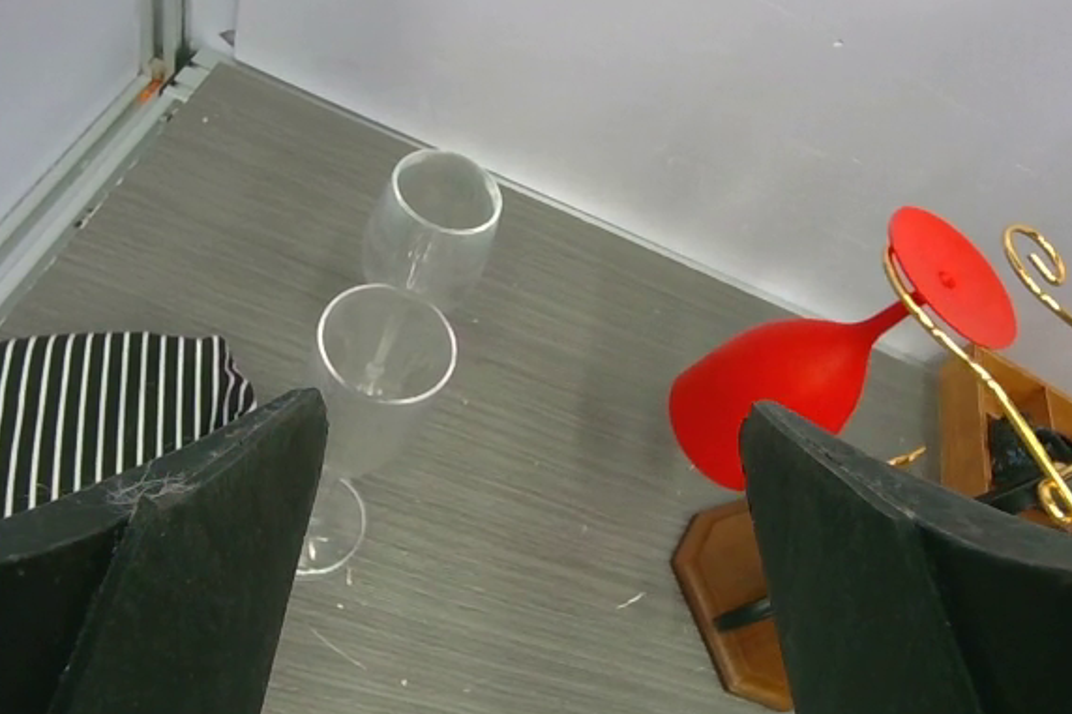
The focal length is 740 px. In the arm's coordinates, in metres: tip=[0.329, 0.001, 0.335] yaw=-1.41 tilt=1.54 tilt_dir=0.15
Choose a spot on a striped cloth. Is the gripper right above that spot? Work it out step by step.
Striped cloth: at (47, 415)
Going straight down, the gripper lands at: (308, 698)
Gap right in the image: about -0.164 m
Gap up in the image: about 0.118 m
Image right, in the arm's axes = (cos(yaw), sin(yaw)) = (cos(-1.41), sin(-1.41)) = (0.160, -0.987)
Image up, in the arm's axes = (-sin(yaw), cos(yaw)) = (0.987, 0.160)
Move = gap right * image right + gap up * image up = -0.164 * (0.160, -0.987) + 0.118 * (0.987, 0.160) = (0.090, 0.181) m
Target = tip + move = (0.329, 0.001) + (0.090, 0.181) = (0.419, 0.182) m
Distance to move = sqrt(0.090^2 + 0.181^2) = 0.202 m
Lined up (within 0.02 m)? 0.202 >= 0.02, so no
